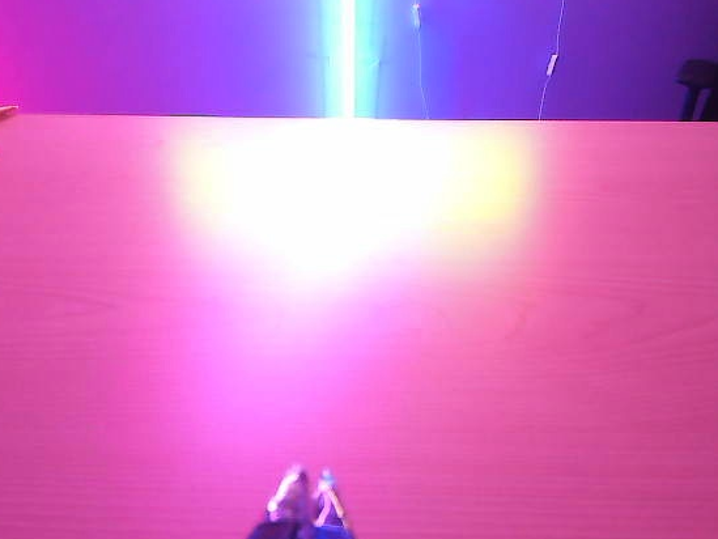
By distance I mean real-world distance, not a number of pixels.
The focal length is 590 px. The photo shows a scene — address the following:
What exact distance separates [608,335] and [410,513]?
0.176m

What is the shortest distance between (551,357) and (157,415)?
0.217 metres

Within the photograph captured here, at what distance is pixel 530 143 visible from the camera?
2.092 feet

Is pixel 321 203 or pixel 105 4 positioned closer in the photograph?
pixel 321 203

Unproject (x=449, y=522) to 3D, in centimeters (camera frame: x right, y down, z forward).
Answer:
(3.8, 10.7, 25.4)

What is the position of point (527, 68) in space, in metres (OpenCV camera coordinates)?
(0.505, -0.602, 1.762)

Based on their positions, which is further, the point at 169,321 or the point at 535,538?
the point at 169,321

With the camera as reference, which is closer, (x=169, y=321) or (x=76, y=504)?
(x=76, y=504)

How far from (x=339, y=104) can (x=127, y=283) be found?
1533 mm

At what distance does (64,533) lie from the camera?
252mm

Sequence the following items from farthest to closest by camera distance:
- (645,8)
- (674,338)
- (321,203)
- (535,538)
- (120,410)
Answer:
(645,8) → (321,203) → (674,338) → (120,410) → (535,538)

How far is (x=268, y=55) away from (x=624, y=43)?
3.415 feet

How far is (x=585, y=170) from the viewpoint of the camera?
0.573 m

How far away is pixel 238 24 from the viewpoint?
5.635 ft

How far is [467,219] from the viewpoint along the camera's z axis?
48.8cm

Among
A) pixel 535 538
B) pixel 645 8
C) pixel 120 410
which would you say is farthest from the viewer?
pixel 645 8

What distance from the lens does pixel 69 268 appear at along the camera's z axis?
1.396 feet

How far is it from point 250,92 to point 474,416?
168.5cm

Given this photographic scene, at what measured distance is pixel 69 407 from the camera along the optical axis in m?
0.312

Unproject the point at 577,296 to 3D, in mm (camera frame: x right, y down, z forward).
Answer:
(146, 18, 395)

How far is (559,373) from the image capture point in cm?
33.1

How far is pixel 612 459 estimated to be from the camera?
281mm

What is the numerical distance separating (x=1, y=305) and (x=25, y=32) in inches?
65.76
